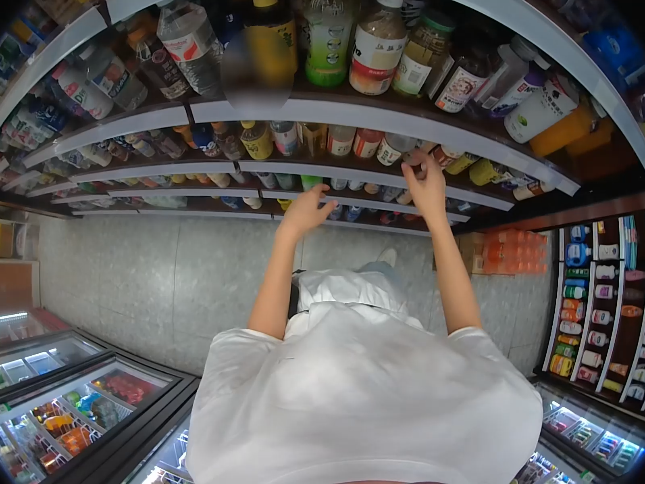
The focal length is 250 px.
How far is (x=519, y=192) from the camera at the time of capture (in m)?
0.63

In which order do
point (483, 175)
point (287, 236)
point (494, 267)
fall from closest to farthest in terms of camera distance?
point (287, 236), point (483, 175), point (494, 267)

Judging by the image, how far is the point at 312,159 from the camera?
645 millimetres

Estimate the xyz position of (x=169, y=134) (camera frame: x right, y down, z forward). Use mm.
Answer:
(-396, -286, 515)

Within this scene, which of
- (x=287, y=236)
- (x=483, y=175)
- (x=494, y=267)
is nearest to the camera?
(x=287, y=236)

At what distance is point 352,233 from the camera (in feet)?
4.69

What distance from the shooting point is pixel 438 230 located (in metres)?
0.39

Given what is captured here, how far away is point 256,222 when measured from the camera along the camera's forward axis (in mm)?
1407

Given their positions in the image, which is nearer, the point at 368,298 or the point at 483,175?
the point at 368,298

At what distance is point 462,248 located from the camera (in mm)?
1048

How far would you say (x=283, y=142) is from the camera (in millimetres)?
540

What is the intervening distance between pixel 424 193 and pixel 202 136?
0.53 metres

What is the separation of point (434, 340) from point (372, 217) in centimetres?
103.3

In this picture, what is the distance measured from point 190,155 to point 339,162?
43.3 cm

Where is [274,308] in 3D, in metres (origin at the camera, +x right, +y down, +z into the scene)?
(-0.082, 0.113, 0.405)

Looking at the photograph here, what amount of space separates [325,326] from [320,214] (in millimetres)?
225

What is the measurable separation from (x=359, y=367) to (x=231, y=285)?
1.31 m

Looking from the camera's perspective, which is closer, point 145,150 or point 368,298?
point 368,298

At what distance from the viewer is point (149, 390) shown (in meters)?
1.06

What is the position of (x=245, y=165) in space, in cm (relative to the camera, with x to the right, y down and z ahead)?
(-22.0, -22.1, 66.6)

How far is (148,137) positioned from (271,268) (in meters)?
0.50

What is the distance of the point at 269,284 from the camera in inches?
16.09

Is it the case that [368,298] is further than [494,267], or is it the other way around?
[494,267]
